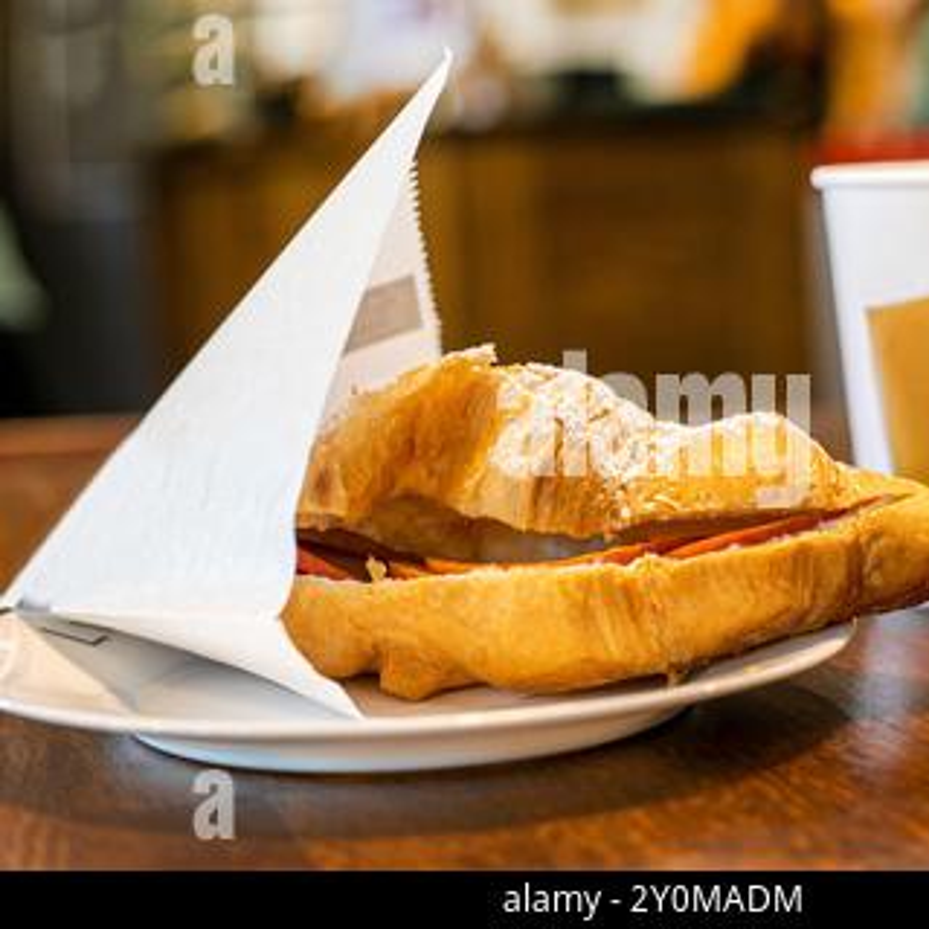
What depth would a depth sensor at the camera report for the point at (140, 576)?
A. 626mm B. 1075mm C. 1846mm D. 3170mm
A
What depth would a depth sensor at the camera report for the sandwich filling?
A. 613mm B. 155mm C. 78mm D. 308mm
A
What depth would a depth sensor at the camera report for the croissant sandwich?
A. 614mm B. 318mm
A
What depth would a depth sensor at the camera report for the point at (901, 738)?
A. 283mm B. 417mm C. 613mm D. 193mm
C
